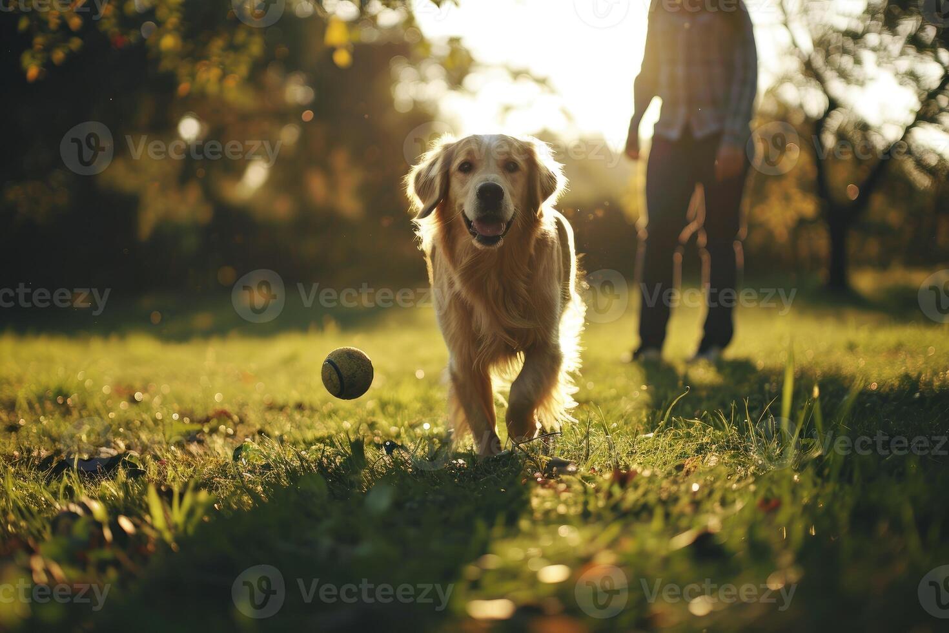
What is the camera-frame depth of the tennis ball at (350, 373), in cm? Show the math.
Opposite edges: (347, 346), (347, 400)
Physical size parallel to the image plane ~ 24.5 cm
Size in pixels = 400 - 346 = 54 px
Focal length ~ 670 px
Depth = focal length * physical size / size in pixels = 670 * 24.5 / 54 = 304.0 cm
